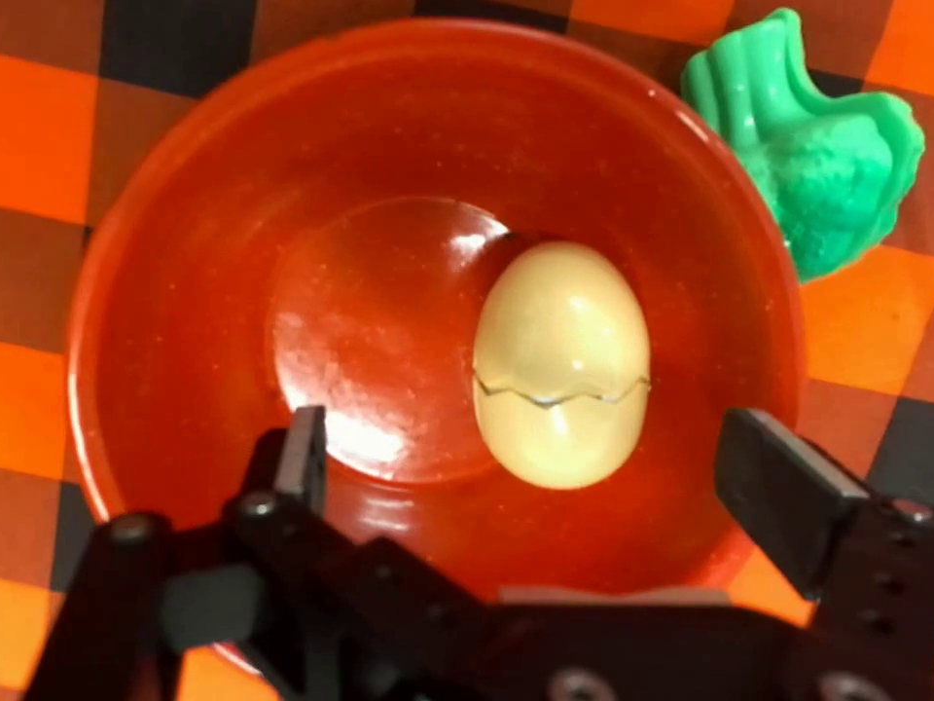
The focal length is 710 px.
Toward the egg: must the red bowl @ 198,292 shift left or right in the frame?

Right.

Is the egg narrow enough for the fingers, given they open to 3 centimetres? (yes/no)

No.

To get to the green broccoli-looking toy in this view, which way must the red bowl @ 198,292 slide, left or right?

Right.

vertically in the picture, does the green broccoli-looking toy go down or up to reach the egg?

Down.

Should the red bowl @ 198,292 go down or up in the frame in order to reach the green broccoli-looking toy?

Up.

